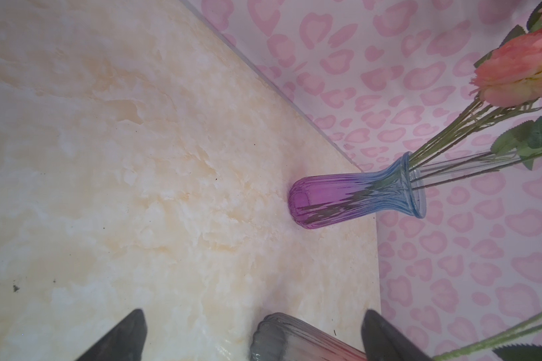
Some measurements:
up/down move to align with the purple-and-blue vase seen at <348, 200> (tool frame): down 10.2 centimeters
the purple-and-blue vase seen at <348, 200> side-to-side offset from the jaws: right 18.1 centimeters
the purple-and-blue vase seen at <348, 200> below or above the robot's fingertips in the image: above
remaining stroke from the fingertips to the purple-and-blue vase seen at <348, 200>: 29.7 centimeters
